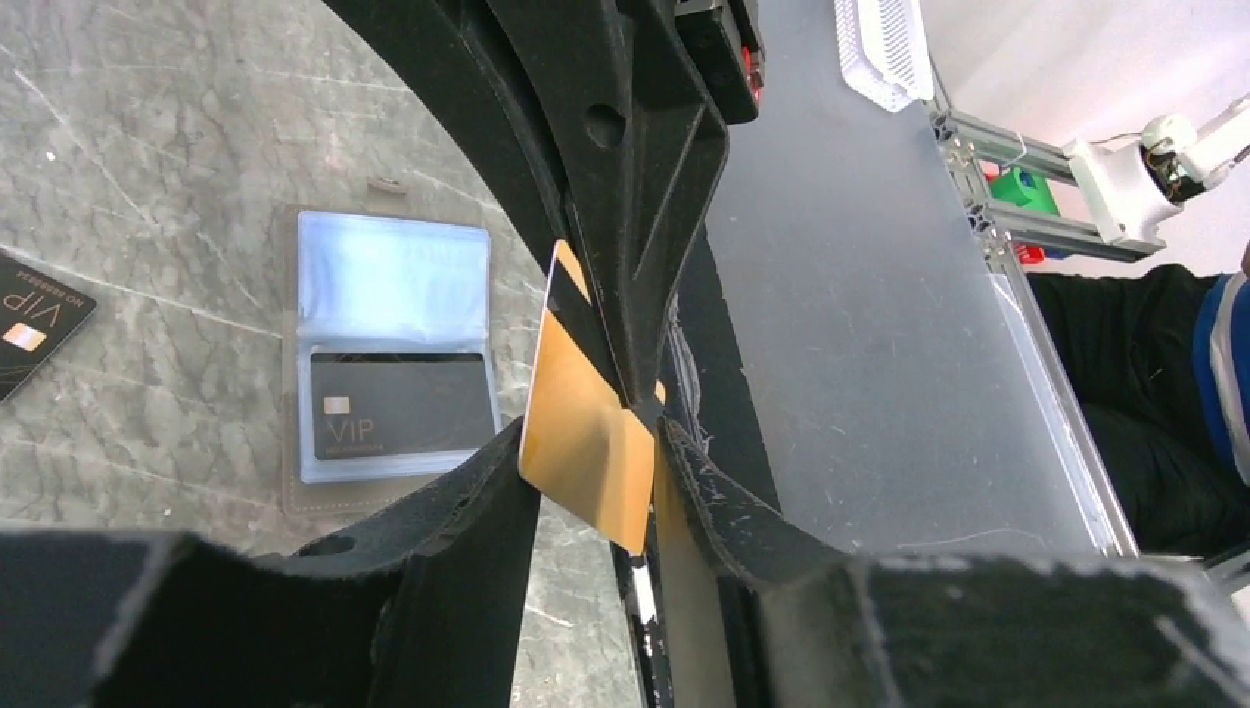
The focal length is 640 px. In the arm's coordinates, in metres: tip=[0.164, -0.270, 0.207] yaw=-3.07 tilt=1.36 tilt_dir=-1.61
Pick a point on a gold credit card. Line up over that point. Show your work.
Gold credit card: at (581, 441)
Going straight down, the gripper lands at: (593, 434)
Error right in the picture ≈ -0.004 m
Error up in the picture ≈ -0.004 m
Picture right, in the arm's axes = (cos(yaw), sin(yaw)) = (cos(-3.07), sin(-3.07)) = (-0.997, -0.072)
Picture up, in the arm's axes = (-sin(yaw), cos(yaw)) = (0.072, -0.997)
Move = error right * picture right + error up * picture up = -0.004 * (-0.997, -0.072) + (-0.004) * (0.072, -0.997) = (0.004, 0.004) m
New position = tip + move = (0.164, -0.270) + (0.004, 0.004) = (0.168, -0.266) m
Length of the move = sqrt(0.004^2 + 0.004^2) = 0.006 m
Lined up already (within 0.02 m)? 0.006 < 0.02, so yes
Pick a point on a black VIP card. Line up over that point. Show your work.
Black VIP card: at (398, 406)
Going straight down, the gripper lands at: (593, 434)
Error right in the picture ≈ -0.026 m
Error up in the picture ≈ 0.062 m
Picture right, in the arm's axes = (cos(yaw), sin(yaw)) = (cos(-3.07), sin(-3.07)) = (-0.997, -0.072)
Picture up, in the arm's axes = (-sin(yaw), cos(yaw)) = (0.072, -0.997)
Move = error right * picture right + error up * picture up = -0.026 * (-0.997, -0.072) + 0.062 * (0.072, -0.997) = (0.030, -0.060) m
New position = tip + move = (0.164, -0.270) + (0.030, -0.060) = (0.194, -0.330) m
Length of the move = sqrt(0.030^2 + (-0.060)^2) = 0.067 m
Lined up already (within 0.02 m)? 0.067 >= 0.02, so no
